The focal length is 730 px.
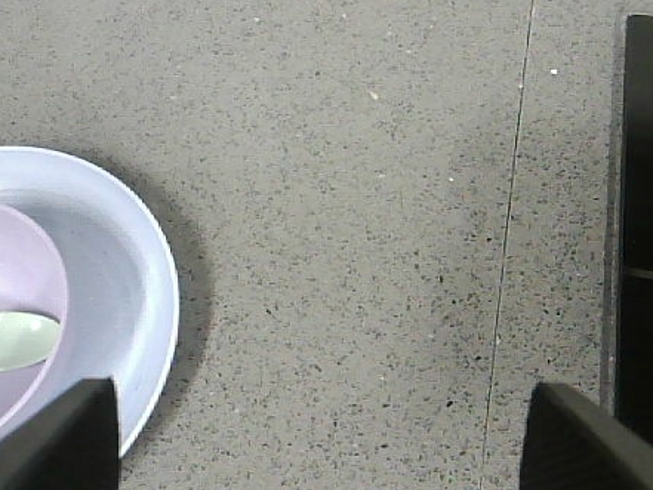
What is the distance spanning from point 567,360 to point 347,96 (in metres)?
0.210

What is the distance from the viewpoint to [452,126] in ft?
1.483

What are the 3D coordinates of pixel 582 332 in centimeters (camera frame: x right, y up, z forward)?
(13.4, -4.6, 38.4)

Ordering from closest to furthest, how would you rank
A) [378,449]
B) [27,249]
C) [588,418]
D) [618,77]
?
[588,418] < [378,449] < [27,249] < [618,77]

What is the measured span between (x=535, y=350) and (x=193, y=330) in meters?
0.181

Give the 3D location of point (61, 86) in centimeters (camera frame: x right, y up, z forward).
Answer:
(-17.4, 10.4, 48.5)

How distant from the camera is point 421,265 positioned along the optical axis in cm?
40.8

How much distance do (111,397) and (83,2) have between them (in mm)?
475

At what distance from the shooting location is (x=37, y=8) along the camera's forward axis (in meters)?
0.523

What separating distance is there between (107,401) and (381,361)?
0.283m

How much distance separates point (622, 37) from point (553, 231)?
6.14 inches

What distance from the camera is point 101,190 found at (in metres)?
0.415

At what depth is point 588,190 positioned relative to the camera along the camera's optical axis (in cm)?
42.5

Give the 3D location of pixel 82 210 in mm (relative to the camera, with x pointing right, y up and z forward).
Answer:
(-140, 19, 421)

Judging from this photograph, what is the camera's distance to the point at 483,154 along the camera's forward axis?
441 millimetres

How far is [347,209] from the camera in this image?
1.402ft

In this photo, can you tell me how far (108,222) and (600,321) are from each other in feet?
0.896

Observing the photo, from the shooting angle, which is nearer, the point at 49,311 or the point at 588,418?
the point at 588,418

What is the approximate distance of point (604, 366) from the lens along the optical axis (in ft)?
1.232

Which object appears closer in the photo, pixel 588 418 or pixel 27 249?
pixel 588 418

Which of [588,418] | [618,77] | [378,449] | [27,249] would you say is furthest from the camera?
[618,77]

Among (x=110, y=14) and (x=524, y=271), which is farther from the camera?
(x=110, y=14)

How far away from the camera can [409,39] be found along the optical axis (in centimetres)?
48.8
